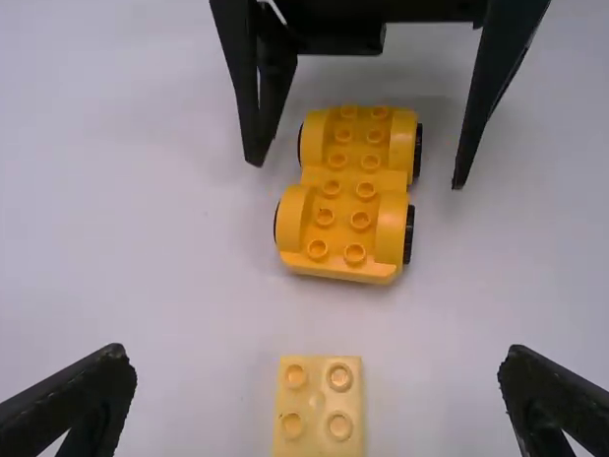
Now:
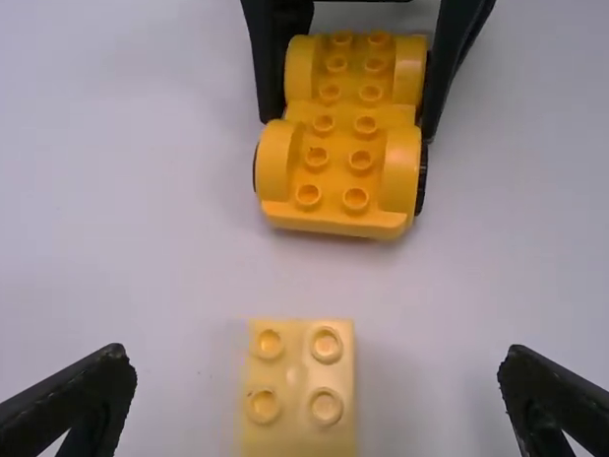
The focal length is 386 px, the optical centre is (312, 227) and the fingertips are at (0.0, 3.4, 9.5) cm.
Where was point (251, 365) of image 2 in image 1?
[281, 393]
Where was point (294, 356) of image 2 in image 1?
[314, 386]
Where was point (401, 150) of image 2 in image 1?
[392, 212]
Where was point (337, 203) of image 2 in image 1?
[340, 256]
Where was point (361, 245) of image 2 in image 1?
[362, 289]
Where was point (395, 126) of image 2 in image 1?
[389, 190]
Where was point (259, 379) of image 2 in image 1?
[287, 404]
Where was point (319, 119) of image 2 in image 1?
[327, 184]
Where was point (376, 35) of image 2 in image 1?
[377, 110]
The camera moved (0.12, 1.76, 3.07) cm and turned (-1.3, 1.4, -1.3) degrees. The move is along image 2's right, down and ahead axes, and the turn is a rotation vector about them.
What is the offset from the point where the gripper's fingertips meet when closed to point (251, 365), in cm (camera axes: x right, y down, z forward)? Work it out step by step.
Same point in image 1: (281, 393)
Lens distortion: small, but the shift is too small to rely on once the turn is undone
Estimated depth ≈ 10.9 cm
Right of the camera = (x - centre x) · depth / focal length = (251 - 312) · 10.9 / 386 = -1.7 cm
Down from the camera = (y - centre y) · depth / focal length = (365 - 227) · 10.9 / 386 = 3.9 cm
From the fingertips = (right, down, depth) - fingertips = (-1.7, 3.9, 10.9) - (0.0, 3.4, 9.5) = (-1.7, 0.5, 1.4) cm
Is that point where the fingertips would close? maybe
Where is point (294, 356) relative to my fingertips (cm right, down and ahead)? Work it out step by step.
Same point in image 1: (314, 386)
Lens distortion: small, but the shift is too small to rely on once the turn is undone
Estimated depth ≈ 10.9 cm
Right of the camera = (x - centre x) · depth / focal length = (294 - 312) · 10.9 / 386 = -0.5 cm
Down from the camera = (y - centre y) · depth / focal length = (356 - 227) · 10.9 / 386 = 3.6 cm
From the fingertips = (right, down, depth) - fingertips = (-0.5, 3.6, 10.9) - (0.0, 3.4, 9.5) = (-0.5, 0.2, 1.4) cm
Is that point where the fingertips would close? maybe
